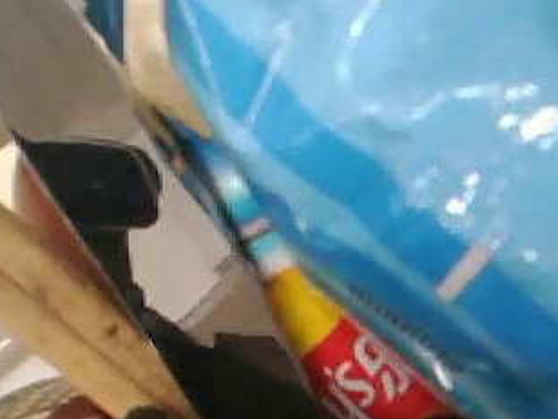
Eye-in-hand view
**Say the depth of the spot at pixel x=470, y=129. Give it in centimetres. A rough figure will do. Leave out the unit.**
8

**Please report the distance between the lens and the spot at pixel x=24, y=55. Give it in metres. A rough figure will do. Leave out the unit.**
0.11

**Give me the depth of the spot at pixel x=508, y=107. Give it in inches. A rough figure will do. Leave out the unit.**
3

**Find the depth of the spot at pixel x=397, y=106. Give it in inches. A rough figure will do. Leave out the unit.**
3

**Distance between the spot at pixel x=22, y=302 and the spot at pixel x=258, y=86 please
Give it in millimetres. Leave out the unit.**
44

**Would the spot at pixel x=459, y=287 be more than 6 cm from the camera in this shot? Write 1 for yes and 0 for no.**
1

